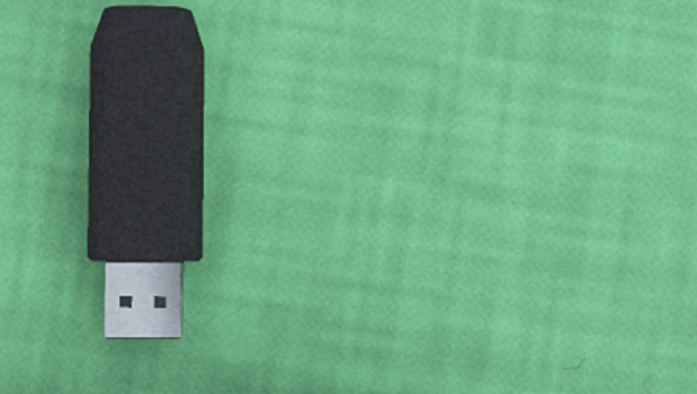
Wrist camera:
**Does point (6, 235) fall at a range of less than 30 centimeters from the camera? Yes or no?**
yes

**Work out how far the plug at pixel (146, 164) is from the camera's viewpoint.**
approx. 13.8 centimeters

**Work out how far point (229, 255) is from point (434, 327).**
approx. 3.6 centimeters

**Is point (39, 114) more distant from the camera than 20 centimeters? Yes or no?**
no

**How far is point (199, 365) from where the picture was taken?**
approx. 14.7 centimeters

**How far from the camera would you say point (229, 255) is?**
approx. 14.9 centimeters

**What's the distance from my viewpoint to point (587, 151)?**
approx. 15.5 centimeters

